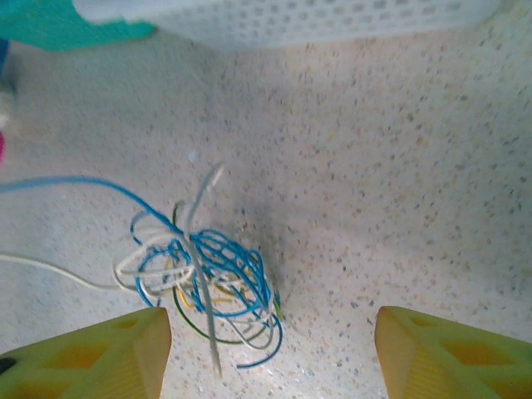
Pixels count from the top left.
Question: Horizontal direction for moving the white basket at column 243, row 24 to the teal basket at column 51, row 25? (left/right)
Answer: Left.

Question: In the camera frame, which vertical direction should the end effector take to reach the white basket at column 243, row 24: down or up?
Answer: Up.

